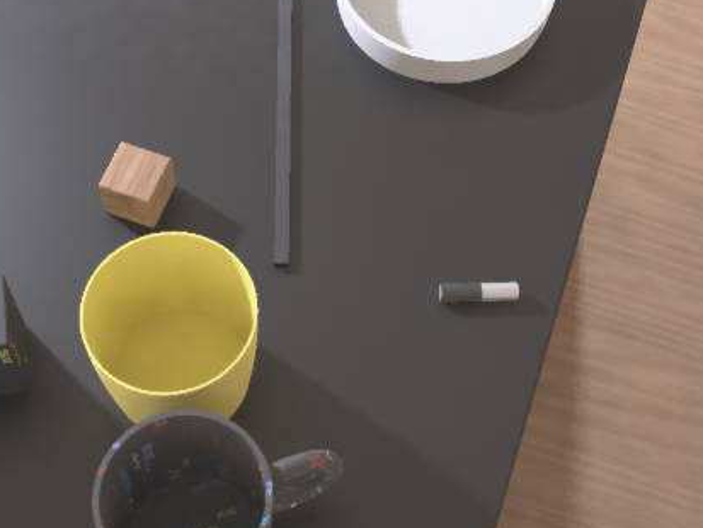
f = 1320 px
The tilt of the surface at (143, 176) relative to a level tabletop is 0 deg.
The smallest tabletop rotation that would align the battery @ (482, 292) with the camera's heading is 84 deg.
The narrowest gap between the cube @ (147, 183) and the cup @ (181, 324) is 5.0cm.
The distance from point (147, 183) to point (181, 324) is 8.3cm.
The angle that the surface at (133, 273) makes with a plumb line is 4 deg.
